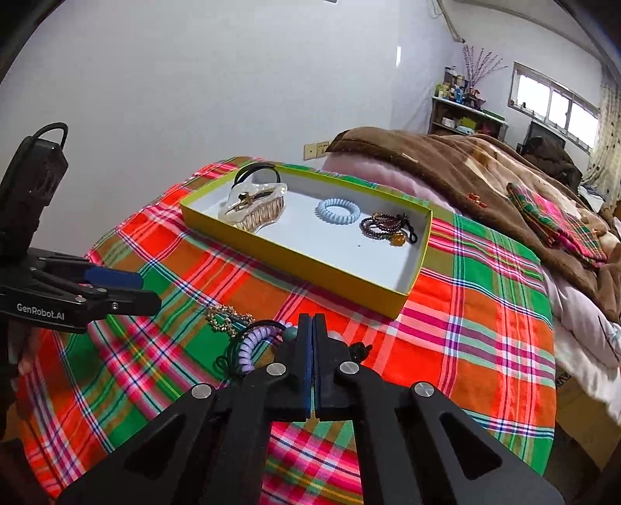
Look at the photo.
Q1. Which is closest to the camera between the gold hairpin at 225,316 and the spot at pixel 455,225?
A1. gold hairpin at 225,316

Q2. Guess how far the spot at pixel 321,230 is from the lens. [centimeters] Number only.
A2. 27.0

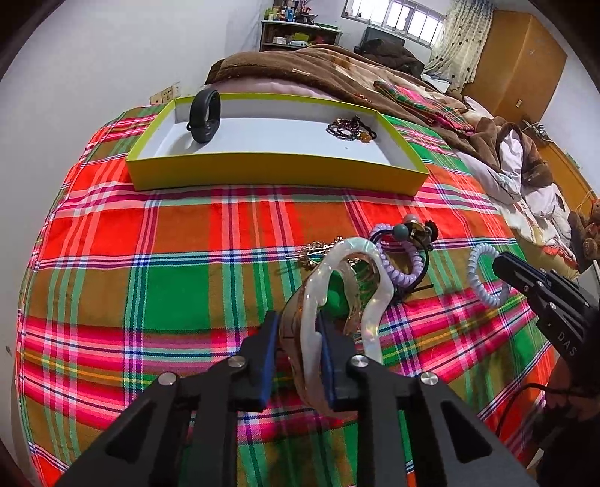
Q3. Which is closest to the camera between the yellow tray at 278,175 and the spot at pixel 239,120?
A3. yellow tray at 278,175

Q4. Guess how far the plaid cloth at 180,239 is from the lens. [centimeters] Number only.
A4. 14.5

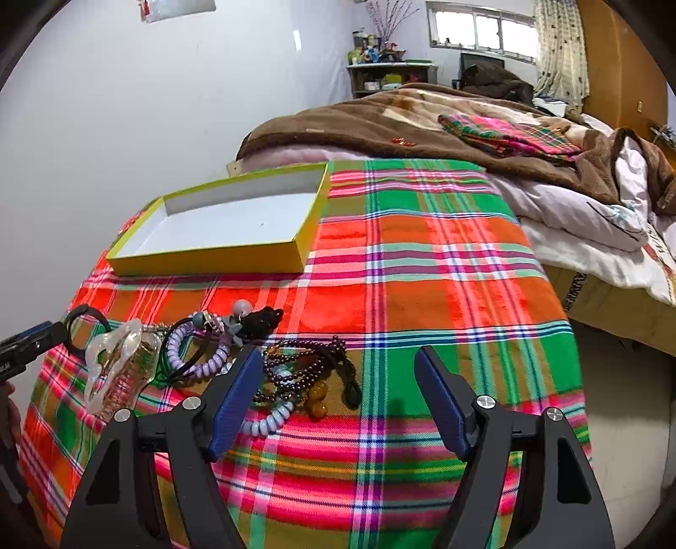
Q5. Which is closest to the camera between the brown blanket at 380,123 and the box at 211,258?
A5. box

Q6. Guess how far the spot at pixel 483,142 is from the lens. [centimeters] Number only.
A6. 46.4

